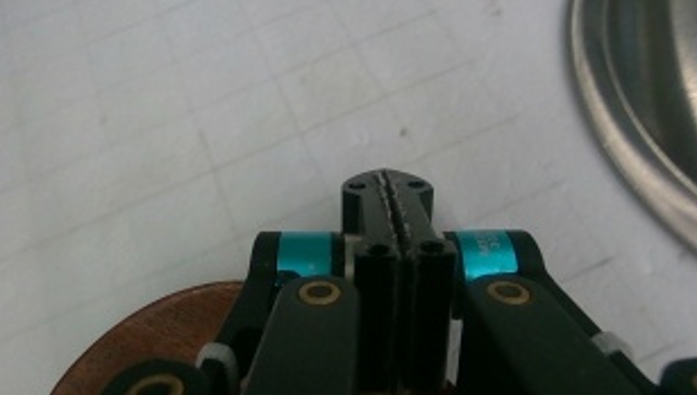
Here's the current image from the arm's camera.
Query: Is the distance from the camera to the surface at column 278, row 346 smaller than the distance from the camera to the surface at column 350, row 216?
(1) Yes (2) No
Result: 1
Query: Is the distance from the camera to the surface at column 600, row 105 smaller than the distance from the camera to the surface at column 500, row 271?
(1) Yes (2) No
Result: 2
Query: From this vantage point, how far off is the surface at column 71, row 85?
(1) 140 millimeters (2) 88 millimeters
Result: 1
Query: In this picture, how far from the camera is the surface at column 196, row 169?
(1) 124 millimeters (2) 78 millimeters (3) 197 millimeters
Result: 1
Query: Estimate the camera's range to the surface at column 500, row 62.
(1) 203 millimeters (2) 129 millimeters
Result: 2
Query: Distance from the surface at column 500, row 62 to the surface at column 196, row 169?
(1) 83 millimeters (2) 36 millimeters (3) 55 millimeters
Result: 1
